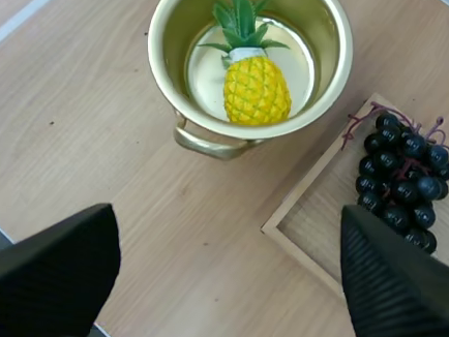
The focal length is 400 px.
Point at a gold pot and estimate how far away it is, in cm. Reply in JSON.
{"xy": [305, 14], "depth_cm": 37.3}
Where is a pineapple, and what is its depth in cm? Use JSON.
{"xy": [257, 97], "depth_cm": 32.5}
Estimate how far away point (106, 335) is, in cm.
31.6
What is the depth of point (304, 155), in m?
0.37
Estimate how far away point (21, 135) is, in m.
0.36
